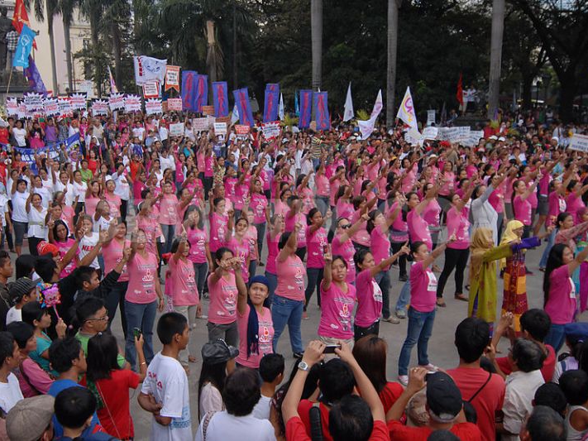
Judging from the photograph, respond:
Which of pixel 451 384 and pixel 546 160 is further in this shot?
pixel 546 160

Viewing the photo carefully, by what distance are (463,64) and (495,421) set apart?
26.4 m

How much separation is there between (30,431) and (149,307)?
2927 millimetres

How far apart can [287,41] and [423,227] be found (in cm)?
2931

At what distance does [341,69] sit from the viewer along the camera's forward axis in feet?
95.7

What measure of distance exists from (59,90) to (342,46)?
3912 centimetres

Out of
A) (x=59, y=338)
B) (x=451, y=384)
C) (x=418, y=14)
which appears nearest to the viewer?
(x=451, y=384)

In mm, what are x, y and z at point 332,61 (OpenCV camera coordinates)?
(2052, -8382, 29961)

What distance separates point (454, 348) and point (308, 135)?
11682 mm

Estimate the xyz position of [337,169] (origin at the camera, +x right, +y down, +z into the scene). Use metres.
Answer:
(0.91, -1.08, 12.01)

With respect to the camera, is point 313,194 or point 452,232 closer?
point 452,232

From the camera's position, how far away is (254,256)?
24.6 ft

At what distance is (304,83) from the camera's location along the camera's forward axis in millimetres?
31823

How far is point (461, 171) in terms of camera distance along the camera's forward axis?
11.4 m

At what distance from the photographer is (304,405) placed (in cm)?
293

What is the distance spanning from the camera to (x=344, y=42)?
98.3ft

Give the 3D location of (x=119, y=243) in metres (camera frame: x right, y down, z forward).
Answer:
(-1.93, 0.26, 6.32)

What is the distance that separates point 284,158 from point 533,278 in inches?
221

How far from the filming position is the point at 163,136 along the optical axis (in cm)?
1796

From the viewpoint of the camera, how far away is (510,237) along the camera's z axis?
6505 mm

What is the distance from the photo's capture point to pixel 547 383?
10.7 ft

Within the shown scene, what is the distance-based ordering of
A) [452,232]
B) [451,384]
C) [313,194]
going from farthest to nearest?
[313,194] > [452,232] > [451,384]

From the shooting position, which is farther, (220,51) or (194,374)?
(220,51)
